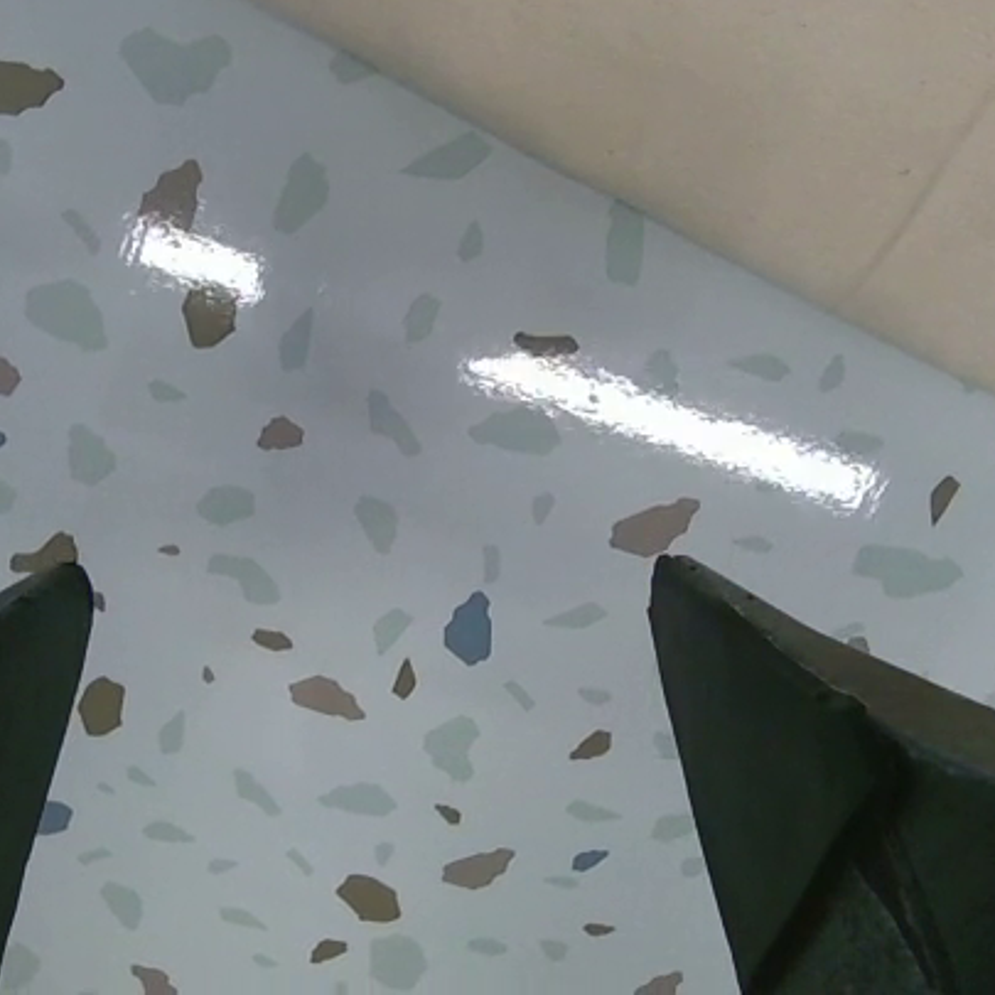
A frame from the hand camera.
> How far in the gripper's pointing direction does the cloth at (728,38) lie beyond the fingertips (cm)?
About 10cm.
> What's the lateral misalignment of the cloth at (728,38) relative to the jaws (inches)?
3in right.
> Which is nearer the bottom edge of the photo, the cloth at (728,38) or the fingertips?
The fingertips.
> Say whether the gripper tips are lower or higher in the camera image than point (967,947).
Higher.
